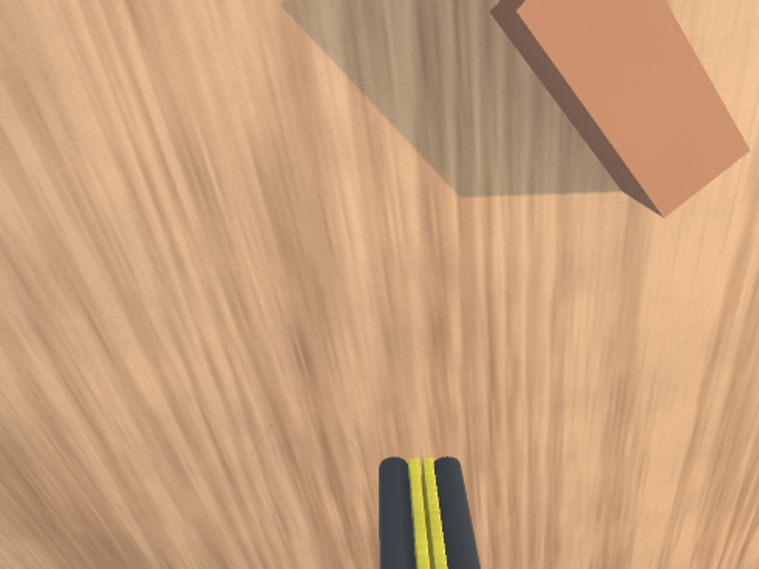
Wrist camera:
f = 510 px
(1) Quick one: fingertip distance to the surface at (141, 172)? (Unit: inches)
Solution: 5.0 in
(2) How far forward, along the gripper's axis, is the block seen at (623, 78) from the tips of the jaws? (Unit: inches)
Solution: 2.6 in
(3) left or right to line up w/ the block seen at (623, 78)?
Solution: right
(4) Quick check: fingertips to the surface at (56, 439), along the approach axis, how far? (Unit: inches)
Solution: 3.3 in
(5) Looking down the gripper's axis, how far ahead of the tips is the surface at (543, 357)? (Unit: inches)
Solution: 3.6 in
